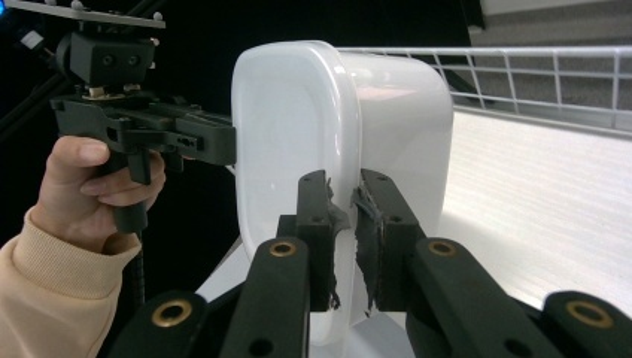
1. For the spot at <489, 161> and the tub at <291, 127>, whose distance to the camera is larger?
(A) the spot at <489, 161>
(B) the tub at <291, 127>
(A)
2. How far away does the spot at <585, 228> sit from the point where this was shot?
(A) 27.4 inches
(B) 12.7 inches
(B)
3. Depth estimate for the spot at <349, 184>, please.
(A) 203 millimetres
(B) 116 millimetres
(B)
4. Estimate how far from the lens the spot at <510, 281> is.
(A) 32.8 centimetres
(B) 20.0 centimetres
(A)
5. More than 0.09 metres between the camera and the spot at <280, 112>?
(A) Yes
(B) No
(A)
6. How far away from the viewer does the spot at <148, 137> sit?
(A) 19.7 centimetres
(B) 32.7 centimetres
(A)
